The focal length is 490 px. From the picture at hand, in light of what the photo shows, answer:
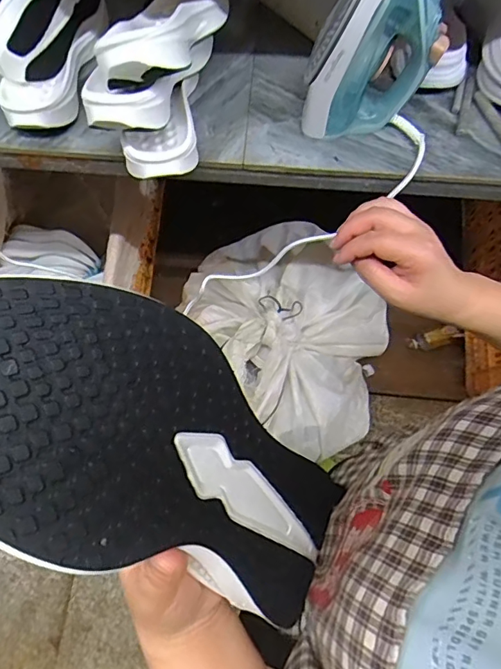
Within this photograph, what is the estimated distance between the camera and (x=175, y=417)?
224 mm

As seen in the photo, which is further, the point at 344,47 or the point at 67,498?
the point at 344,47

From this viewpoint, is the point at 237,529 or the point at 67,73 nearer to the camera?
the point at 237,529

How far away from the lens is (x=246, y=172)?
626mm

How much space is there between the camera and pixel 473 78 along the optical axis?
0.64m

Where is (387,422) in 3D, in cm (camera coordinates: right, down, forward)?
(39.2, 25.0, 145.8)

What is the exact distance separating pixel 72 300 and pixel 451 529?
20.5 centimetres

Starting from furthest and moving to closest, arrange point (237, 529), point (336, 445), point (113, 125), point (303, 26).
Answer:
point (336, 445), point (303, 26), point (113, 125), point (237, 529)

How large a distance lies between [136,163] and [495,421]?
0.45 m

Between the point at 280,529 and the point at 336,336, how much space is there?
0.96m

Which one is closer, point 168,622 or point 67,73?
point 168,622

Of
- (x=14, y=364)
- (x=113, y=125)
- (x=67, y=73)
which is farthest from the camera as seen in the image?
(x=67, y=73)

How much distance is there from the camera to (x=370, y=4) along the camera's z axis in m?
0.46

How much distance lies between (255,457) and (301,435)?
3.000 feet

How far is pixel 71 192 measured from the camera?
1412 mm

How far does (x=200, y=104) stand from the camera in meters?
0.65

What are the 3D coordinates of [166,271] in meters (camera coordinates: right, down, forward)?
(-0.277, -0.207, 1.604)

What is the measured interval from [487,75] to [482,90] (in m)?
0.02

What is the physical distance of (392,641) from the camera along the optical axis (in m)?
0.23

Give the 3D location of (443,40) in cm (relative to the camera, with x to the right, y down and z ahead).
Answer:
(20.3, -31.0, 51.5)

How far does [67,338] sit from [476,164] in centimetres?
59.0

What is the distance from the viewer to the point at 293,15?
0.68 meters

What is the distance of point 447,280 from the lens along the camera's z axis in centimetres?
40.8
